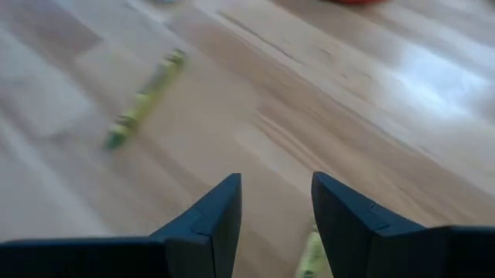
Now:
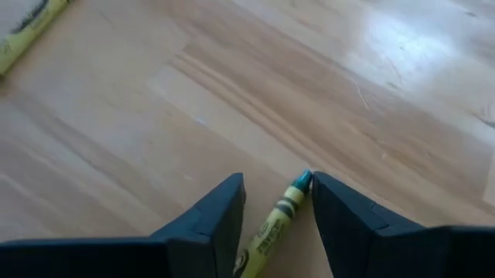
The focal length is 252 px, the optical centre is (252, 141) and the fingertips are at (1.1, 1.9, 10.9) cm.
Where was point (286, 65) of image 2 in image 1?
[337, 127]
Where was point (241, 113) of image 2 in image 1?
[302, 162]
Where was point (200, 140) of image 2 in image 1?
[272, 182]
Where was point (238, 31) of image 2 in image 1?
[300, 98]
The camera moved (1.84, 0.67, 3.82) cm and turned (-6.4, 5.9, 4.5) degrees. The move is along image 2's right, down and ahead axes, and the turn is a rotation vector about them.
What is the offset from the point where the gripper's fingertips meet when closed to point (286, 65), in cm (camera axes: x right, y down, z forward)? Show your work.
Same point in image 1: (337, 127)
Lens distortion: small
Without the rotation = (337, 127) rotated by (6.4, -5.9, -4.5) degrees = (308, 94)
Disparity in y = 94 - 65 = 29 px
Pixels from centre = 94 - 141 = -47 px
Depth = (focal length * move down - pixels from centre * move ahead) / disparity = (252 * 0.67 - (-47) * 3.82) / 29 = (168.84 - (-179.54)) / 29 = 348.38 / 29 = 12.0 cm
Right of the camera = (x - centre x) * depth / focal length = (286 - 252) * 12.0 / 252 = 1.6 cm
Down from the camera = (y - centre y) * depth / focal length = (65 - 141) * 12.0 / 252 = -3.6 cm
Offset = (right, down, depth) - fingertips = (1.6, -3.6, 12.0) - (1.1, 1.9, 10.9) = (0.5, -5.5, 1.1) cm
Between the fingers? no
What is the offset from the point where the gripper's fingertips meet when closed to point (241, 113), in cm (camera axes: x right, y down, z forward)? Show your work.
Same point in image 1: (302, 162)
Lens distortion: small
Without the rotation = (302, 162) rotated by (6.4, -5.9, -4.5) degrees = (276, 131)
Disparity in x = 276 - 241 = 35 px
Pixels from centre = 276 - 252 = 24 px
Depth = (focal length * move right - pixels from centre * move ahead) / disparity = (252 * 1.84 - 24 * 3.82) / 35 = (463.68 - 91.68) / 35 = 372 / 35 = 10.6 cm
Right of the camera = (x - centre x) * depth / focal length = (241 - 252) * 10.6 / 252 = -0.5 cm
Down from the camera = (y - centre y) * depth / focal length = (113 - 141) * 10.6 / 252 = -1.2 cm
Offset = (right, down, depth) - fingertips = (-0.5, -1.2, 10.6) - (1.1, 1.9, 10.9) = (-1.6, -3.1, -0.3) cm
Between the fingers? no
